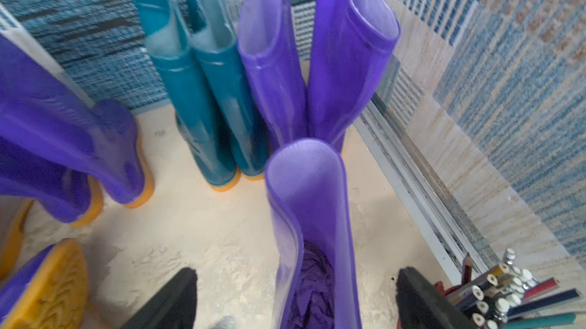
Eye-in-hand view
Centering the claw on the purple boot at pixel (x=356, y=27) means moving it 2.2 in to the right and 2.9 in up.
Along where the gripper points, the separation between its tips and the purple boot at pixel (x=356, y=27) is 8.0 in.
